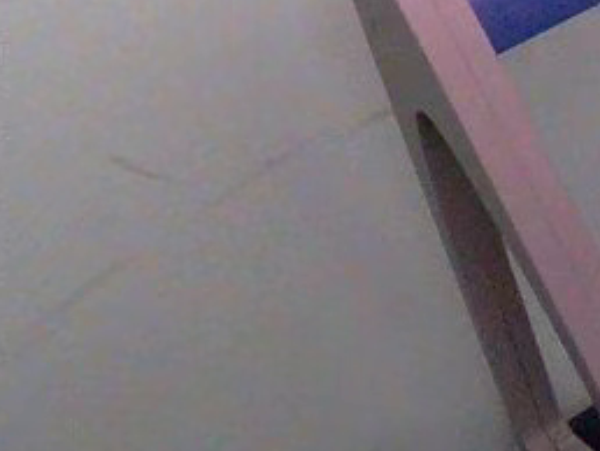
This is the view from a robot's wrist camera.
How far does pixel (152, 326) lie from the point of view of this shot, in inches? 15 inches.
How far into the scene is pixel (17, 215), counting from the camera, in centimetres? 37 centimetres.
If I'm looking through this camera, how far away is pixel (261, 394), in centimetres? 40 centimetres.
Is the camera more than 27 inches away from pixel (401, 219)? No.
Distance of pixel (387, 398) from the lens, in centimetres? 41 centimetres.
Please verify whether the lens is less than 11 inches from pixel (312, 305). No.
